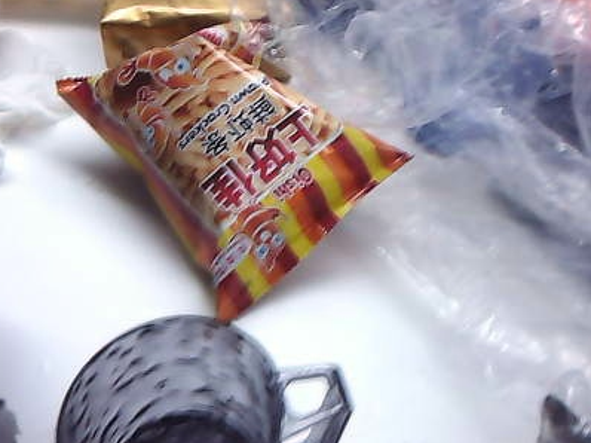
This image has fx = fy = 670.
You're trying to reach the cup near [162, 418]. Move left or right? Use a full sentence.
From the hand's current position, the cup near [162, 418] is to the left.
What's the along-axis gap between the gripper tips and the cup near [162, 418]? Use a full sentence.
Along the gripper's pointing direction, the cup near [162, 418] lies ahead of the fingertips by 12.6 cm.
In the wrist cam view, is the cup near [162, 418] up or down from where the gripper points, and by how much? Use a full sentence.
The gripper's vertical error to the cup near [162, 418], expressed in its own frame, is 17.9 cm down.
